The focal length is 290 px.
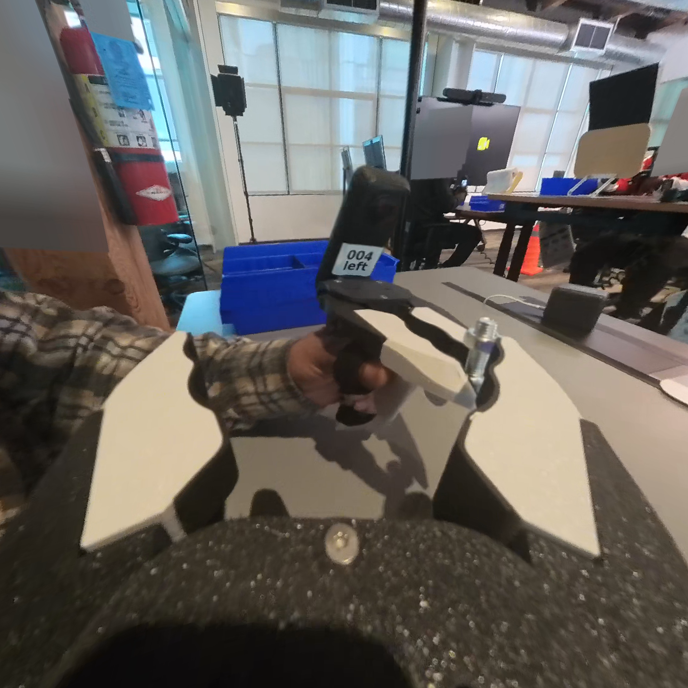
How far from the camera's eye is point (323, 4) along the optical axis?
3250 millimetres

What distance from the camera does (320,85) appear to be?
4264 mm

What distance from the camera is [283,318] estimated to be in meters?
0.474

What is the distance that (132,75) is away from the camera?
50.1cm

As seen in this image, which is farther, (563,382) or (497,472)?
(563,382)

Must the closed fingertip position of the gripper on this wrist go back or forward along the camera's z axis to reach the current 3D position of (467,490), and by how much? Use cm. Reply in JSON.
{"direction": "back", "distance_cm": 7.6}

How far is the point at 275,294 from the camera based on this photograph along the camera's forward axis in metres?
0.442

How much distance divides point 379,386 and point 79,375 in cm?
28.8

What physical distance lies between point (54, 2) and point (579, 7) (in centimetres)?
672.6

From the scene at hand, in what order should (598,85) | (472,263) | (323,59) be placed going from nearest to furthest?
(598,85) → (472,263) → (323,59)

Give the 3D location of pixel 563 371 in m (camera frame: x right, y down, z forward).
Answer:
(0.292, 0.036, 0.384)

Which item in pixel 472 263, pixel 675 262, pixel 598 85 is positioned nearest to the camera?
pixel 598 85

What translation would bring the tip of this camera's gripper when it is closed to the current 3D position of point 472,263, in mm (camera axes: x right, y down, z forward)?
(1731, -1071, 3734)

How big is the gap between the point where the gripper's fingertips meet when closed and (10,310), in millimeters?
319

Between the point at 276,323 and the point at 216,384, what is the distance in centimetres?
22.0

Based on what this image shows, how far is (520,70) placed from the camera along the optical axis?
487.8 centimetres

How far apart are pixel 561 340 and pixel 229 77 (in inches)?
139.44

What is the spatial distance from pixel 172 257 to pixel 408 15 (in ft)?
13.752

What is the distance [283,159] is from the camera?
4.531 meters

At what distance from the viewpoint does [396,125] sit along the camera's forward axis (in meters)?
4.813

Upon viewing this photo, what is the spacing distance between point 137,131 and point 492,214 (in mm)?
2361

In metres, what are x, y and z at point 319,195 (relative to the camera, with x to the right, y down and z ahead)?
(-0.409, -2.477, 4.814)

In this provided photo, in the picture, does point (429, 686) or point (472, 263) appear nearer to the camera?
point (429, 686)

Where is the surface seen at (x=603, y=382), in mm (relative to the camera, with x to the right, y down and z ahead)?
(326, 48, 363)

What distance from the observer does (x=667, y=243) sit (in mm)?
1620

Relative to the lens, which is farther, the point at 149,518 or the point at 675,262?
the point at 675,262

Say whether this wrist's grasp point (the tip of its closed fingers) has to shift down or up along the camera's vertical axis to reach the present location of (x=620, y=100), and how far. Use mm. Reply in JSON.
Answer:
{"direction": "up", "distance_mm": 1184}
